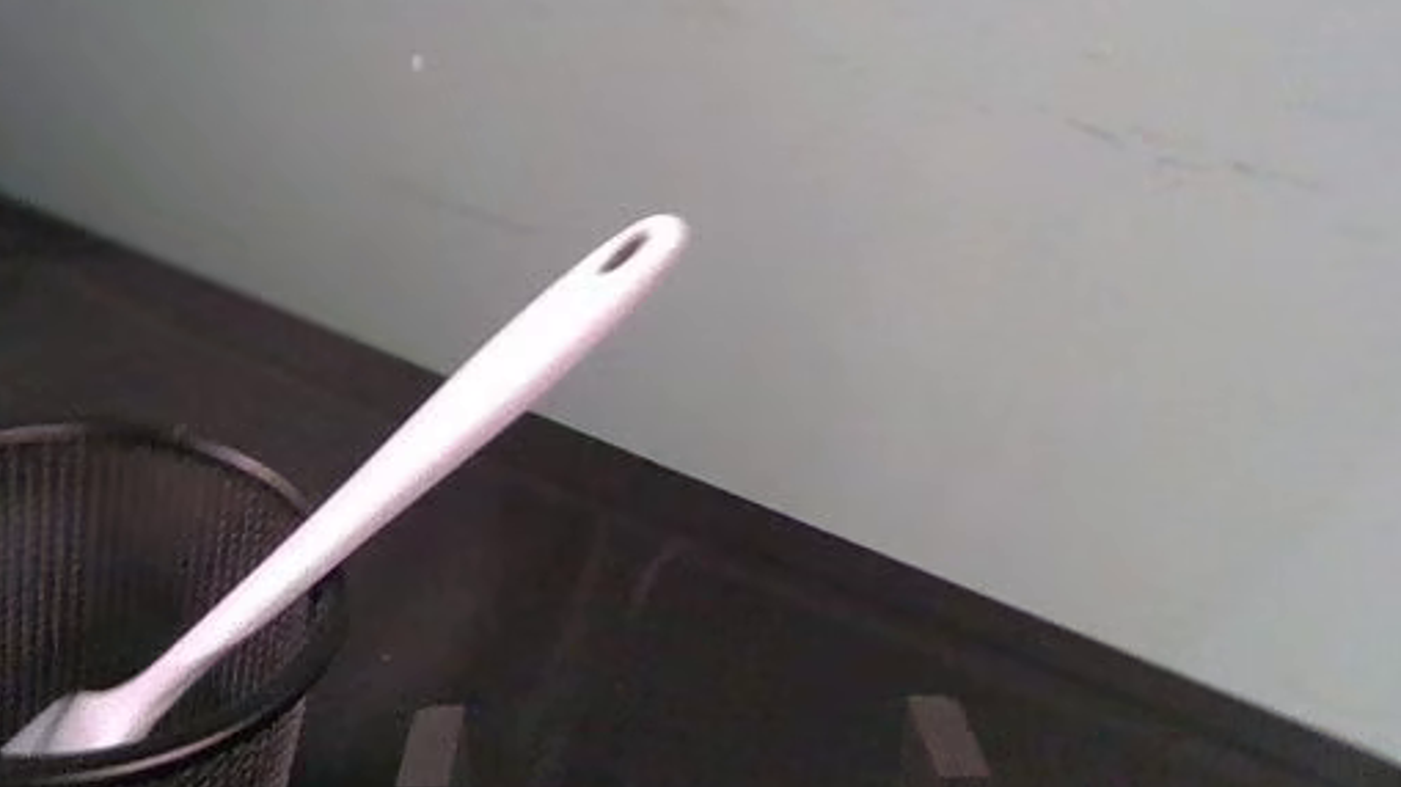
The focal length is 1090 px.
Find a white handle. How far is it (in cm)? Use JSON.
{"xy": [543, 342], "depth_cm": 18.9}
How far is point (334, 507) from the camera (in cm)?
19.6
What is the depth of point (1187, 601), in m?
0.742
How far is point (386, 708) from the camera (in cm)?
31.3
